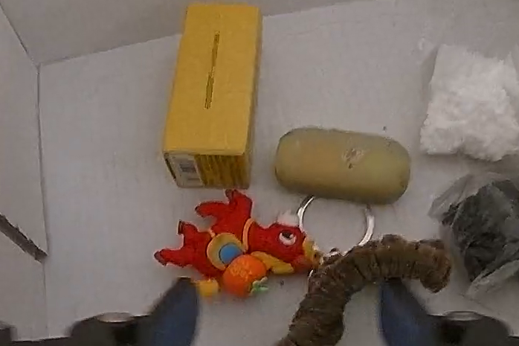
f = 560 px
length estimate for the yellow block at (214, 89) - 7.5 cm
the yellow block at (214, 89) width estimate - 3.2 cm
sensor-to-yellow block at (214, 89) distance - 20.7 cm
